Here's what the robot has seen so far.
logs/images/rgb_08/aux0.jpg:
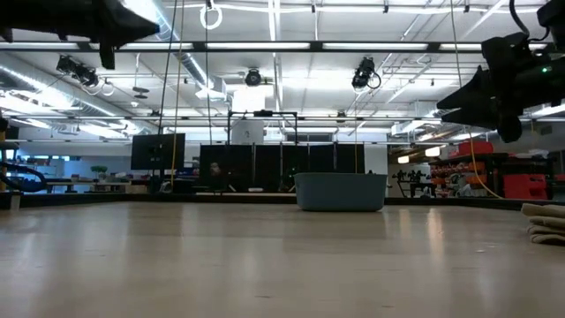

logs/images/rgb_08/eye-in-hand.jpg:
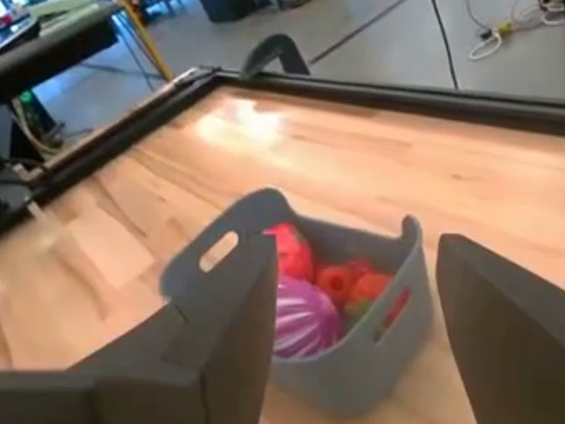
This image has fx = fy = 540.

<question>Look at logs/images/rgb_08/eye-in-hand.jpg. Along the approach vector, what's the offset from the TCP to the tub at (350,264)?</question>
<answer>188 mm</answer>
